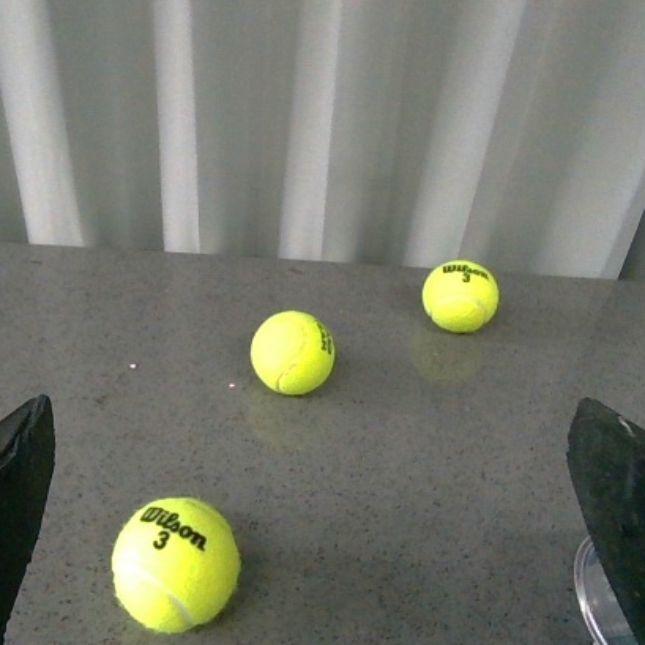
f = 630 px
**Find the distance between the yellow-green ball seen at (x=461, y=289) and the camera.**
0.575 meters.

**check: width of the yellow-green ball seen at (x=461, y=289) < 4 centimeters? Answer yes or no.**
no

